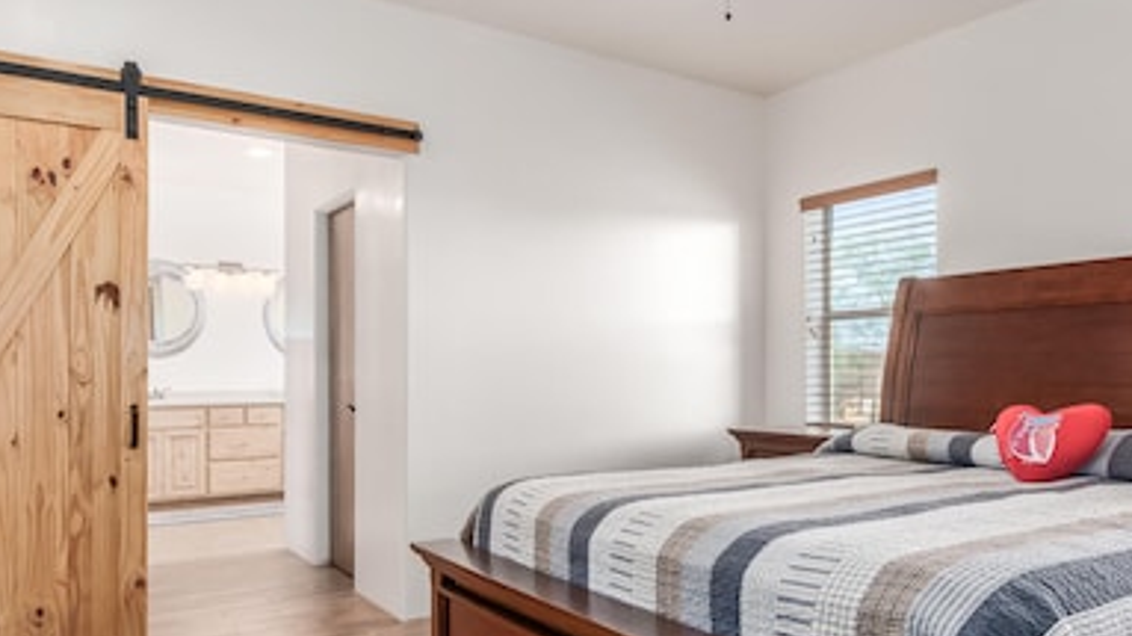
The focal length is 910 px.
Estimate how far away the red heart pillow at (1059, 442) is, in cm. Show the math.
Edge pixels: (992, 432), (1111, 429)
True size ≈ 40.4 cm
Size in the image = √((1111 - 992)² + (432 - 429)²) = 119 px
Depth = focal length × true size / size in the image = 910 × 40.4 / 119 = 308.9 cm
